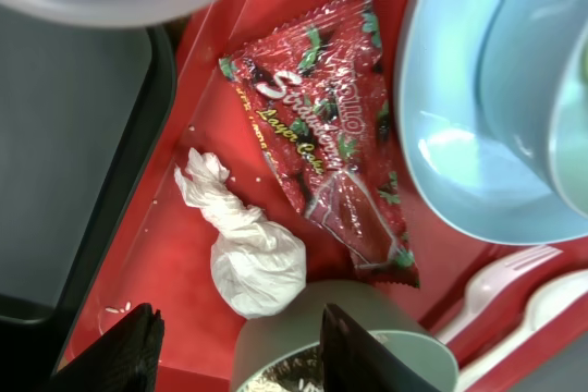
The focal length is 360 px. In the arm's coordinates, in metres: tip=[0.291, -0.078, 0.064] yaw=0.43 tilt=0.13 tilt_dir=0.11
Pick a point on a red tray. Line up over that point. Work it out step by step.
Red tray: at (155, 271)
Spot straight below the gripper: (222, 213)
Offset right in the image ≈ -0.033 m
Offset up in the image ≈ -0.042 m
Image right, in the arm's axes = (cos(yaw), sin(yaw)) = (cos(0.43), sin(0.43)) = (0.909, 0.417)
Image up, in the arm's axes = (-sin(yaw), cos(yaw)) = (-0.417, 0.909)
Move = offset right * image right + offset up * image up = -0.033 * (0.909, 0.417) + (-0.042) * (-0.417, 0.909) = (-0.012, -0.052) m
Target = tip + move = (0.291, -0.078) + (-0.012, -0.052) = (0.279, -0.130) m
Distance to move = sqrt((-0.012)^2 + (-0.052)^2) = 0.053 m
Lined up to begin with (within 0.02 m)? 0.053 >= 0.02, so no
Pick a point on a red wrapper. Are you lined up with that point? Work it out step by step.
Red wrapper: at (304, 75)
Spot straight below the gripper: (222, 213)
Offset right in the image ≈ 0.032 m
Offset up in the image ≈ 0.053 m
Image right, in the arm's axes = (cos(yaw), sin(yaw)) = (cos(0.43), sin(0.43)) = (0.909, 0.417)
Image up, in the arm's axes = (-sin(yaw), cos(yaw)) = (-0.417, 0.909)
Move = offset right * image right + offset up * image up = 0.032 * (0.909, 0.417) + 0.053 * (-0.417, 0.909) = (0.007, 0.062) m
Target = tip + move = (0.291, -0.078) + (0.007, 0.062) = (0.298, -0.016) m
Distance to move = sqrt(0.007^2 + 0.062^2) = 0.062 m
Lined up (within 0.02 m)? 0.062 >= 0.02, so no
